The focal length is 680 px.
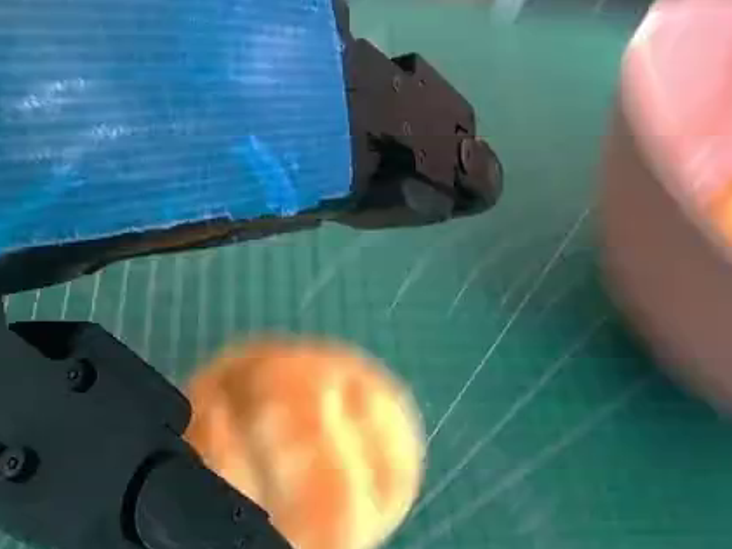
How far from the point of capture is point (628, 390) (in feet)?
0.872

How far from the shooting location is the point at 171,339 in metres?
0.241

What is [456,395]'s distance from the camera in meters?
0.250

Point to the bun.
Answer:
[308,445]

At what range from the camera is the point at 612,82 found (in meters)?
0.402

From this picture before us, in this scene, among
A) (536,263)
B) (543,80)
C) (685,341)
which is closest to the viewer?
(685,341)

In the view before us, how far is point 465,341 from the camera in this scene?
0.265 metres

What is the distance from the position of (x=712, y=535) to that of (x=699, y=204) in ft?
0.393

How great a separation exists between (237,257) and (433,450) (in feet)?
0.350

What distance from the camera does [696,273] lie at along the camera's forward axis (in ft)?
0.673

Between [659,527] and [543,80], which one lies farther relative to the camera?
[543,80]

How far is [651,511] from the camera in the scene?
23.5 centimetres

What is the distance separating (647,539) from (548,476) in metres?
0.038

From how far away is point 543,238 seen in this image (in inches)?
12.19

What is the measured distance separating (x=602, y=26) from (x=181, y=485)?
0.432 metres

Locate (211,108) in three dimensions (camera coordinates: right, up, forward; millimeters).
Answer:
(-15, 16, 68)

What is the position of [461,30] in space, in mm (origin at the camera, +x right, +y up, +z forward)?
(55, 141, 403)

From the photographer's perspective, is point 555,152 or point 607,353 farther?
point 555,152
